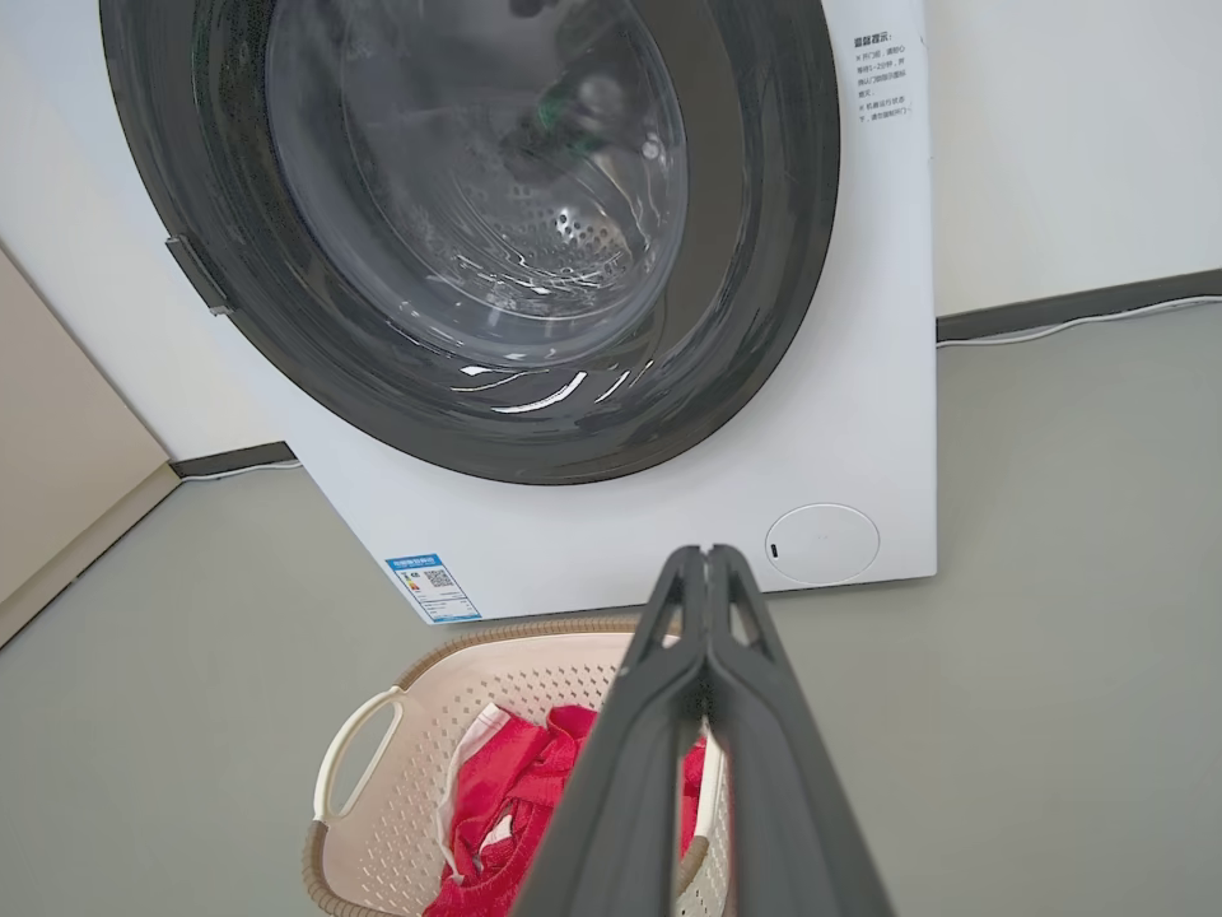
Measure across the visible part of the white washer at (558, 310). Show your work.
Real size ~ 57.8 cm
Endpoints: (215, 310), (932, 310)
Apparent size = 932 - 215 = 717 px
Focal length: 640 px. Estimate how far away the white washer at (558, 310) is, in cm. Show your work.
Depth = focal length * real size / apparent size = 640 * 57.8 / 717 = 51.6 cm
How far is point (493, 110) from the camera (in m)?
0.46
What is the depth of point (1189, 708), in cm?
47.4
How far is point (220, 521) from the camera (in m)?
1.31
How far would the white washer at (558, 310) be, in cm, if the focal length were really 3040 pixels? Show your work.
Depth = focal length * real size / apparent size = 3040 * 57.8 / 717 = 245.1 cm
